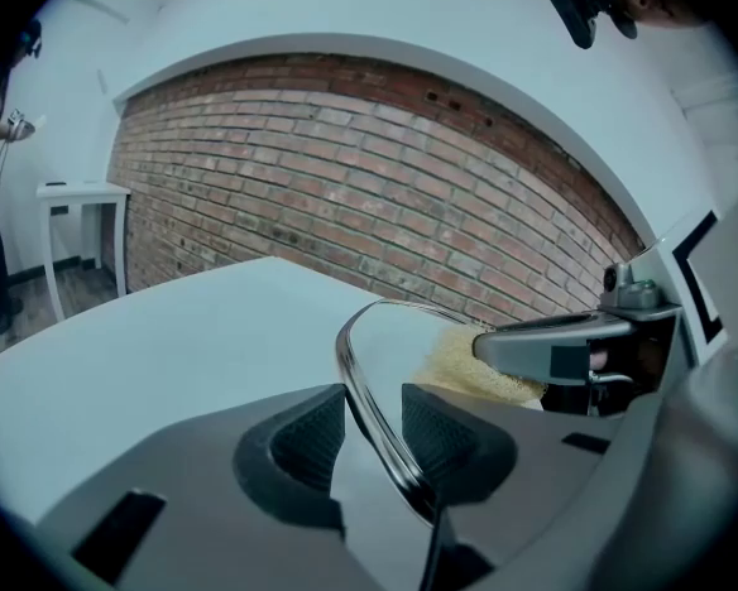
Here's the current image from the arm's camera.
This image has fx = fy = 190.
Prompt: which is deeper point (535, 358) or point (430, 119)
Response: Point (430, 119)

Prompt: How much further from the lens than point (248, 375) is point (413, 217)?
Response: 37.5 cm

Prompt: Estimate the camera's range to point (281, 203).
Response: 54.5 cm

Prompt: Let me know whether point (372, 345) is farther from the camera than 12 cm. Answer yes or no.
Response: Yes

